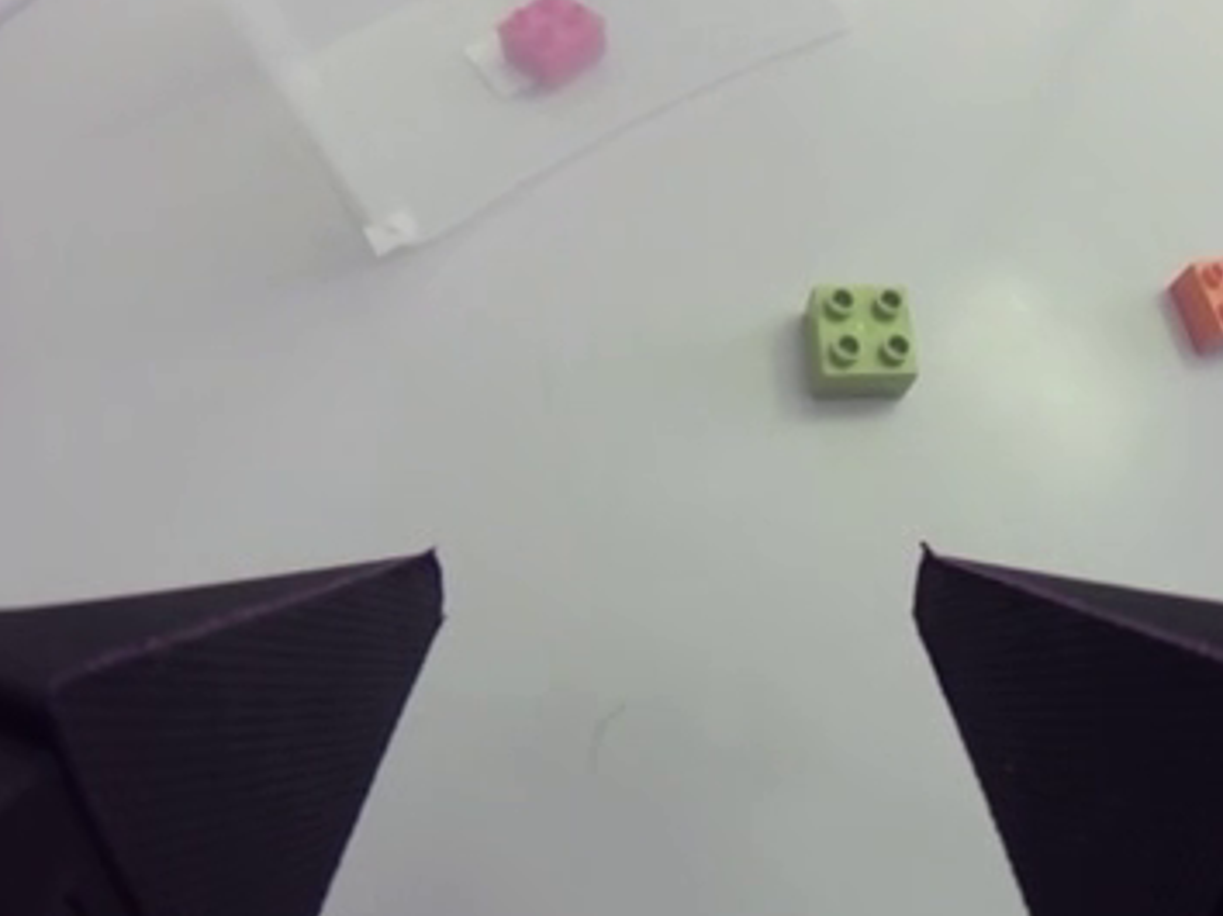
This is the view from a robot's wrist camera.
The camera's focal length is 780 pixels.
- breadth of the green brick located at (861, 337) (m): 0.034
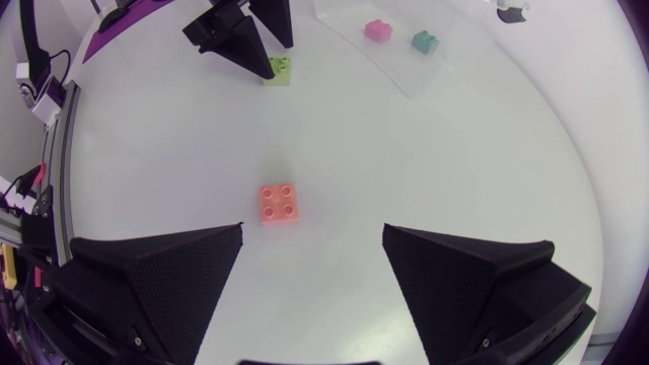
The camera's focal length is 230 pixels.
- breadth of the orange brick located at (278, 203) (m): 0.032
